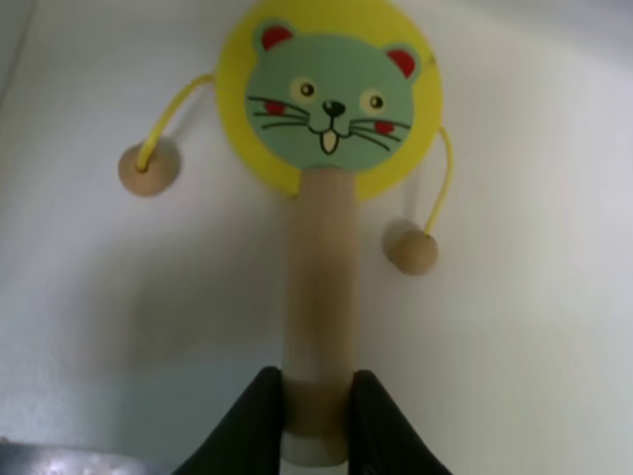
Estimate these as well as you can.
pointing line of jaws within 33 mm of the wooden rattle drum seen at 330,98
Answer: No.
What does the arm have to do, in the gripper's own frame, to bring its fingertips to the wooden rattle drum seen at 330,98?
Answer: Right: 3 mm, up: 56 mm, forward: 32 mm.
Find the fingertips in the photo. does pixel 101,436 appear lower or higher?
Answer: Lower.
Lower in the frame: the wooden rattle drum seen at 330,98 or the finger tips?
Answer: The finger tips.
